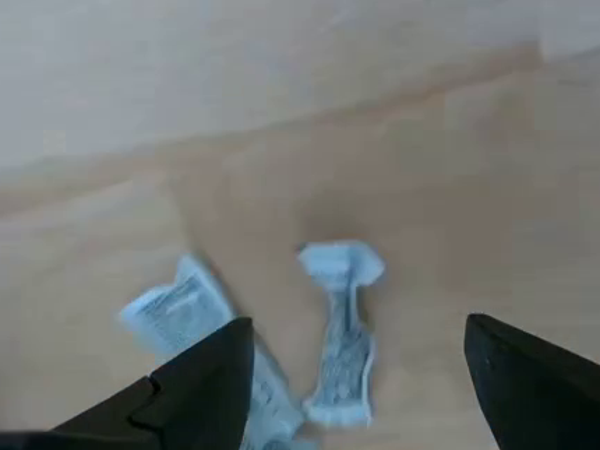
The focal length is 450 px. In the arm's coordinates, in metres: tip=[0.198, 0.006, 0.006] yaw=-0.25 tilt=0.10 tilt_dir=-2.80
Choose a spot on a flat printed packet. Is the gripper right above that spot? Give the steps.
Flat printed packet: at (189, 317)
Spot straight below the gripper: (357, 305)
Error right in the picture ≈ -0.048 m
Error up in the picture ≈ -0.008 m
Picture right, in the arm's axes = (cos(yaw), sin(yaw)) = (cos(-0.25), sin(-0.25)) = (0.969, -0.247)
Picture up, in the arm's axes = (-sin(yaw), cos(yaw)) = (0.247, 0.969)
Move = error right · picture right + error up · picture up = -0.048 · (0.969, -0.247) + (-0.008) · (0.247, 0.969) = (-0.048, 0.004) m
New position = tip + move = (0.198, 0.006) + (-0.048, 0.004) = (0.150, 0.010) m
Length of the move = √((-0.048)² + 0.004²) = 0.048 m
Lined up (within 0.02 m)? 0.048 ≥ 0.02, so no
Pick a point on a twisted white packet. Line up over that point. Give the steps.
Twisted white packet: at (339, 331)
Spot straight below the gripper: (357, 305)
Error right in the picture ≈ -0.005 m
Error up in the picture ≈ -0.009 m
Picture right, in the arm's axes = (cos(yaw), sin(yaw)) = (cos(-0.25), sin(-0.25)) = (0.969, -0.247)
Picture up, in the arm's axes = (-sin(yaw), cos(yaw)) = (0.247, 0.969)
Move = error right · picture right + error up · picture up = -0.005 · (0.969, -0.247) + (-0.009) · (0.247, 0.969) = (-0.007, -0.007) m
New position = tip + move = (0.198, 0.006) + (-0.007, -0.007) = (0.191, -0.001) m
Length of the move = √((-0.007)² + (-0.007)²) = 0.010 m
Already lined up (within 0.02 m)? 0.010 < 0.02, so yes
